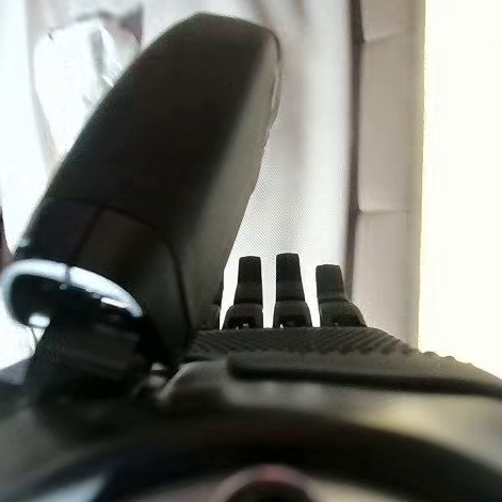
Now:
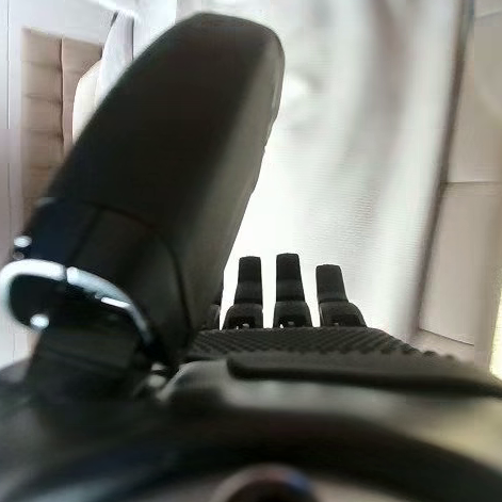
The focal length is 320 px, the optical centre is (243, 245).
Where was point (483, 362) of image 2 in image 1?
hidden
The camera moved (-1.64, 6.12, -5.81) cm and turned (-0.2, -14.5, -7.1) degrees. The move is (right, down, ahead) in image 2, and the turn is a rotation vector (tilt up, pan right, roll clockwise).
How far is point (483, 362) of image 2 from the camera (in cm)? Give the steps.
Same point in image 1: hidden, so can't triangulate
Depth by eye ≈ 45.6 cm
